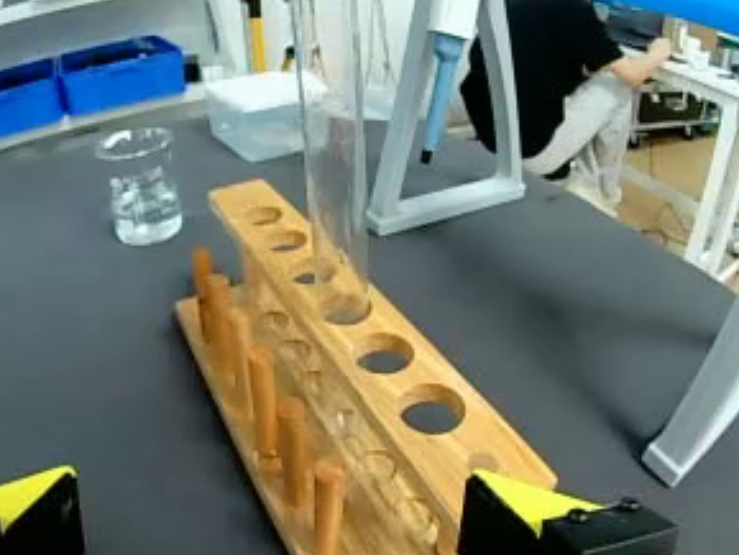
From the camera's point of view, is the tube at (331, 98) more than 7 cm away?

Yes

From the camera's point of view, is the spot at (331, 239) more than 9 cm away?

Yes

From the camera's point of view, is the spot at (287, 456) more than 50 cm away?

No

From the camera's point of view, is the spot at (627, 83) more than 190 cm away?

No

From the camera's point of view, is the spot at (95, 57) more than 100 cm away?

Yes

From the camera's point of view, is the spot at (323, 369) more than 40 cm away?

No

